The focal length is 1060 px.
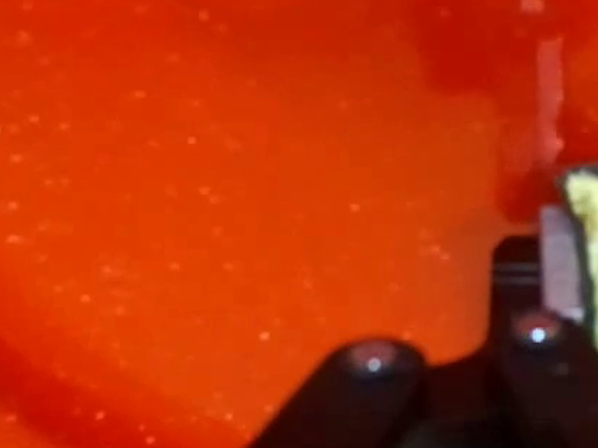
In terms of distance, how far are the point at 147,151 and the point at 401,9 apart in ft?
0.16

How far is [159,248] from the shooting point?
7.31 inches

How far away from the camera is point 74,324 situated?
19.6cm

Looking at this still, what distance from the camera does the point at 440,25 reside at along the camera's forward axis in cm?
15.4

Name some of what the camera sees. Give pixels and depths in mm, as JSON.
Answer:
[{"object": "plate", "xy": [188, 69], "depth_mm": 167}]

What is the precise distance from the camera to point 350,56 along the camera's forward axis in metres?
0.16

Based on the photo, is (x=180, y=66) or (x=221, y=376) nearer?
(x=180, y=66)

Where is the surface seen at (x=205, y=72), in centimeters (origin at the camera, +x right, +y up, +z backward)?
(-1.4, 2.3, -16.7)

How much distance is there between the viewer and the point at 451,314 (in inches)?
7.20

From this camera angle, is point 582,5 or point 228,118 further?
point 228,118

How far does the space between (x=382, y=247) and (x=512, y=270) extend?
0.117ft

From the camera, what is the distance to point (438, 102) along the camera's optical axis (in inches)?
6.36

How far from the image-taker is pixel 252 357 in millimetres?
195

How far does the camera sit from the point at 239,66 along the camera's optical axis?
0.17 metres

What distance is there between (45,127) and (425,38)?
0.203 feet

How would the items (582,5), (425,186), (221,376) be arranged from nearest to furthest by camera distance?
(582,5) < (425,186) < (221,376)

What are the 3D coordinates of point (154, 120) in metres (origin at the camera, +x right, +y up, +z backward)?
(-0.022, 0.016, -0.173)
